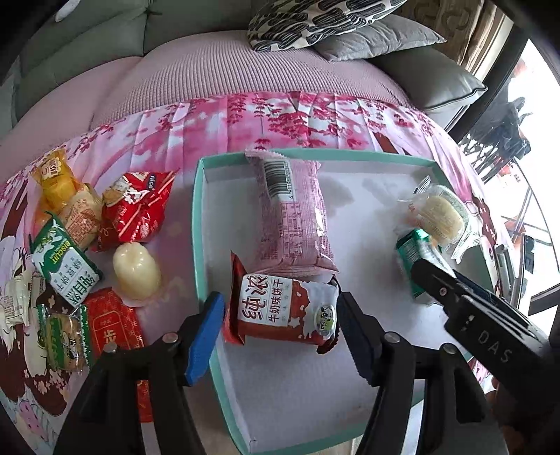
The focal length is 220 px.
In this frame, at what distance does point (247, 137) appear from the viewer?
0.220m

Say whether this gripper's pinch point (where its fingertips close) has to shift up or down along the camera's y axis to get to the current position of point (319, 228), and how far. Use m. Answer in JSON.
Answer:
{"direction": "up", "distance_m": 0.043}

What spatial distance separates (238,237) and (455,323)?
6.44 inches

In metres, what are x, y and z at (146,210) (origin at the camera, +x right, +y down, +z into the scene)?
(-0.093, -0.021, 0.130)

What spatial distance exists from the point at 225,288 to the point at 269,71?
0.371 meters

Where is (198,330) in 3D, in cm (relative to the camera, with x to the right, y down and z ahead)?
(-3.3, 3.7, 7.9)

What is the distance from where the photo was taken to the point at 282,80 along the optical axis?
0.296 m

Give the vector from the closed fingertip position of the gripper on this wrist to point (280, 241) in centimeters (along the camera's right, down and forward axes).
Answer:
(0.1, -3.4, 0.6)

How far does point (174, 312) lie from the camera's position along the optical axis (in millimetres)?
140

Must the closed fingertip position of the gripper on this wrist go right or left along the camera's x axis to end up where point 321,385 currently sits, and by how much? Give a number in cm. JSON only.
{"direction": "right", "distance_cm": 3.2}

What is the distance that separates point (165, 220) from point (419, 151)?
1.201 ft

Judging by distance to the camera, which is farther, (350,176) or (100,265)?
(350,176)

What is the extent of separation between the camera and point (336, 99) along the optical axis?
0.949ft

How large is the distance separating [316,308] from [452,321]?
8.6 centimetres

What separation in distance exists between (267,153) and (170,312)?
0.145m

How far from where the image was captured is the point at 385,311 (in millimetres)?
160

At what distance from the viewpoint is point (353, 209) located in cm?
19.7

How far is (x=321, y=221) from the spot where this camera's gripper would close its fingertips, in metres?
0.059

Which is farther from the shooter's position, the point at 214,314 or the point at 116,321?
the point at 116,321

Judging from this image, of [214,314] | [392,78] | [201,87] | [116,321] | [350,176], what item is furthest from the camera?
[392,78]

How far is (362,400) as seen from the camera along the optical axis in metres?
0.127

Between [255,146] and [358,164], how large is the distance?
0.365 ft

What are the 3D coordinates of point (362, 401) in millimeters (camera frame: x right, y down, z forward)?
(67, 129, 127)

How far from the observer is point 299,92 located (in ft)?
0.937

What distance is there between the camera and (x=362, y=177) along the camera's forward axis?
0.217 metres

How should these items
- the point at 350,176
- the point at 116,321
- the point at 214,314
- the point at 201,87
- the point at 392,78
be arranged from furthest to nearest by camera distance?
the point at 392,78 → the point at 201,87 → the point at 350,176 → the point at 116,321 → the point at 214,314

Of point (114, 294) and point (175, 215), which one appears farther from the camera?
point (175, 215)
